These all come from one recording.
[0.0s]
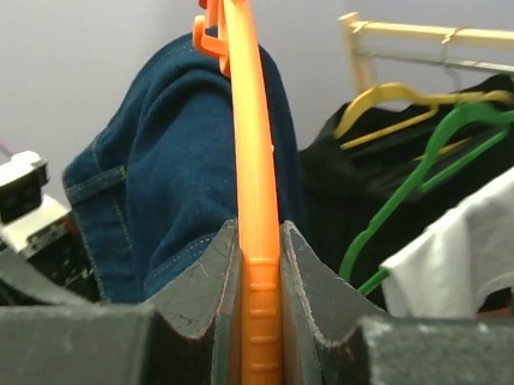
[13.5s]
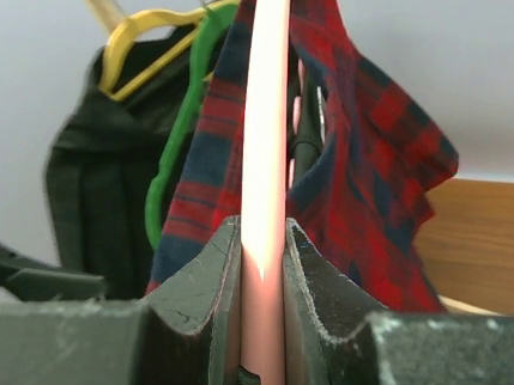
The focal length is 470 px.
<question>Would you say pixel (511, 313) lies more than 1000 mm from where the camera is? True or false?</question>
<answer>False.</answer>
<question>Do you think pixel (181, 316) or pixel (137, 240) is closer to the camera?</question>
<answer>pixel (181, 316)</answer>
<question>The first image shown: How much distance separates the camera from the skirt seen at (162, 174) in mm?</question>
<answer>241</answer>
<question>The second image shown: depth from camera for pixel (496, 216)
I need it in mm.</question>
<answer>771</answer>
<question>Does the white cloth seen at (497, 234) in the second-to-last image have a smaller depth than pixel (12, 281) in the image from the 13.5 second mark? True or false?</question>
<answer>False.</answer>
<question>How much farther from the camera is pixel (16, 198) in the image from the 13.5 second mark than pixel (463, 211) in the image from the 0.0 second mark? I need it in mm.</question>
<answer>305</answer>
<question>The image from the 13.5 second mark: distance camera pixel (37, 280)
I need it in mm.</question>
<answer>374</answer>
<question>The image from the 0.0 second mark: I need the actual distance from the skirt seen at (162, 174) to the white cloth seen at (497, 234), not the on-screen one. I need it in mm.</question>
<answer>487</answer>
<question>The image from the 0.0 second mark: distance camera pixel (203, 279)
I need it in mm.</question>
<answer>94</answer>
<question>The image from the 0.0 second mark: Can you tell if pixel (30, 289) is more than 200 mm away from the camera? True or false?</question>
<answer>True.</answer>
